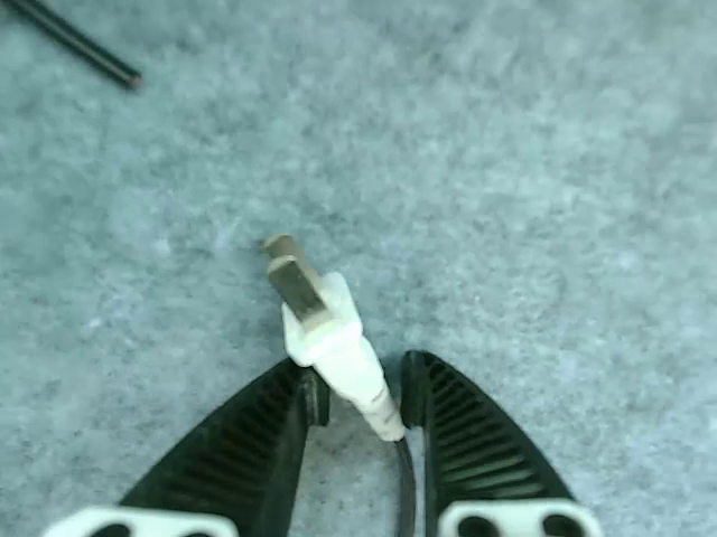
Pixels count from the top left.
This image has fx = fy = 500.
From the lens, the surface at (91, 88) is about 9.3 centimeters away.
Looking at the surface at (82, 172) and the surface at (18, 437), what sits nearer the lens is the surface at (82, 172).
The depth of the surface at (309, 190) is 10.1 centimeters.
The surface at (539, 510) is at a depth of 7.7 centimeters.
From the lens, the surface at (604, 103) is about 9.5 centimeters away.
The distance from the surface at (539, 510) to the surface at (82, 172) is 10.2 centimeters.
